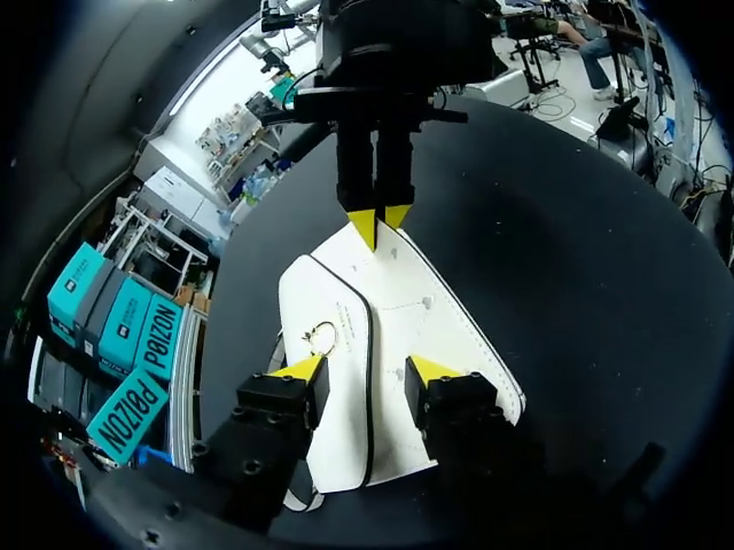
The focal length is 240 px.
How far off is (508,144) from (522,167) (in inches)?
1.83

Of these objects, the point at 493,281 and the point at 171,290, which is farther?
the point at 171,290

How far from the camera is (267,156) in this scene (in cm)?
424.5

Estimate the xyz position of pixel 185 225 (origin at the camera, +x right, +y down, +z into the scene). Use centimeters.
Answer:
(-317.6, -84.5, 333.3)

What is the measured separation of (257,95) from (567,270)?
5.361 metres

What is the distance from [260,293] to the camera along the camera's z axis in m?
0.367

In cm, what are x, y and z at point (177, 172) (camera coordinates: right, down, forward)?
(-389.7, -208.0, 354.5)

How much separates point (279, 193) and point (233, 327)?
0.368 m

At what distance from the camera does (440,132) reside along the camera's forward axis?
298 millimetres

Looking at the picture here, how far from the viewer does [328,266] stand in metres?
0.219

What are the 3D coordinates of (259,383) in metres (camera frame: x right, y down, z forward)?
(-0.041, 0.043, 0.081)

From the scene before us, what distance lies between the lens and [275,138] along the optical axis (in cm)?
405.8

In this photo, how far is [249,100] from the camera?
11.416 feet

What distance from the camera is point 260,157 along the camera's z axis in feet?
13.872

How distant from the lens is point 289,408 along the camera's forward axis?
0.237 ft

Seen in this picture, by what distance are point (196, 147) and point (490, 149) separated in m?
5.940

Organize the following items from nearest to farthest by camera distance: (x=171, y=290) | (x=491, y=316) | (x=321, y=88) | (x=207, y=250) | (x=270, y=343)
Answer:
(x=321, y=88) → (x=491, y=316) → (x=270, y=343) → (x=171, y=290) → (x=207, y=250)

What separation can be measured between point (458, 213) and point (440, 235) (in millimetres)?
28

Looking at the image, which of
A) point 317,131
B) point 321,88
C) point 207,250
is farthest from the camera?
point 207,250

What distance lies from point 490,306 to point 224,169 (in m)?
5.545

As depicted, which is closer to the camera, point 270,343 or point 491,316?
point 491,316

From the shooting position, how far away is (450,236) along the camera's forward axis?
0.682 feet

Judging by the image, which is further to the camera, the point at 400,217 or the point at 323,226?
the point at 323,226
